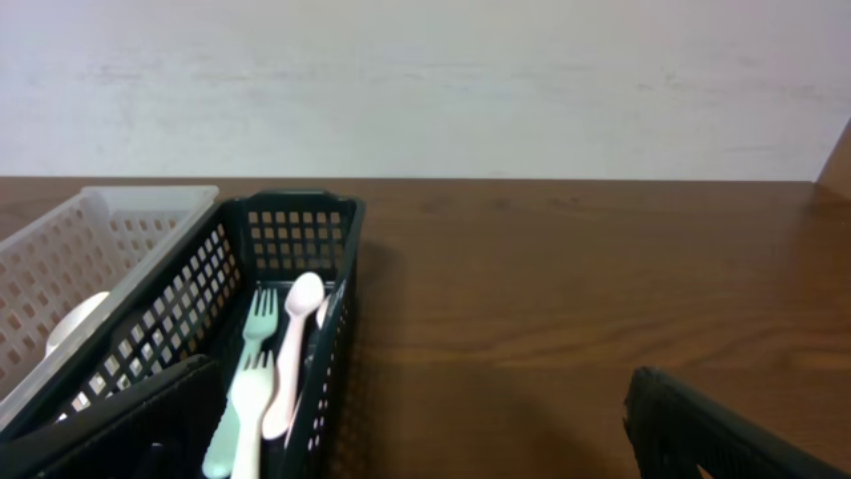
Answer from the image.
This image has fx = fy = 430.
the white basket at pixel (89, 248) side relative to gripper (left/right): Left.
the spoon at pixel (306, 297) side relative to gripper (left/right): Left.
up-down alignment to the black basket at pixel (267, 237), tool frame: 8.4 cm down.
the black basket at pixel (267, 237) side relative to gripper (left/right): Left.
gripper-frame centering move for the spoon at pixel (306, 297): 9.5 cm left, then 11.9 cm down.
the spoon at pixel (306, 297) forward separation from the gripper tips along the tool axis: 22.7 cm.
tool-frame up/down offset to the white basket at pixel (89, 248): 8.6 cm down.
